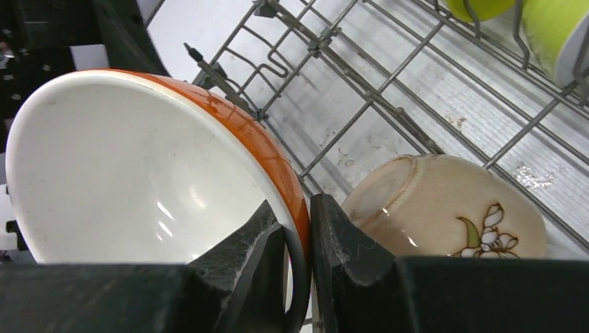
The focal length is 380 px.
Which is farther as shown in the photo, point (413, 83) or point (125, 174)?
point (413, 83)

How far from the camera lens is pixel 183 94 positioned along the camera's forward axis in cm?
10.1

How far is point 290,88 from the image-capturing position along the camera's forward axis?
43.6cm

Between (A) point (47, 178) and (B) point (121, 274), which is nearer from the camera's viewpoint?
(B) point (121, 274)

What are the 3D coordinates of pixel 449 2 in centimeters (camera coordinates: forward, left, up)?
(25.1, -10.6, 11.2)

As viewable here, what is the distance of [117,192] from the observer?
0.160 meters

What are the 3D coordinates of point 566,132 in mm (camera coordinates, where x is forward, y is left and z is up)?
(271, -200, 25)

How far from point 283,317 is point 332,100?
315 millimetres

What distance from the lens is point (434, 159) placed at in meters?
0.198

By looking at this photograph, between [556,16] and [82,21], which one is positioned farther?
[82,21]

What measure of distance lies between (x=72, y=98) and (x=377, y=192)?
0.146 metres

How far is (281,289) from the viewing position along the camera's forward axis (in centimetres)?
10.5

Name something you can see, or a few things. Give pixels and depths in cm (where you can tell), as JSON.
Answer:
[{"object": "rack floor", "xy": [349, 113]}, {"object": "orange bowl", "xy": [139, 173], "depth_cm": 16.0}, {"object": "beige flowered bowl", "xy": [450, 209], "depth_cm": 17.0}]

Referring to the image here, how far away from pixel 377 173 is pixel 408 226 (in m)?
0.056

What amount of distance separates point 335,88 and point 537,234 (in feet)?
0.865

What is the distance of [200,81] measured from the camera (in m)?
0.413

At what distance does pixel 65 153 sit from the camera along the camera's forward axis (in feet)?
0.458

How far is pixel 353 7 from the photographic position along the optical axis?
0.402m
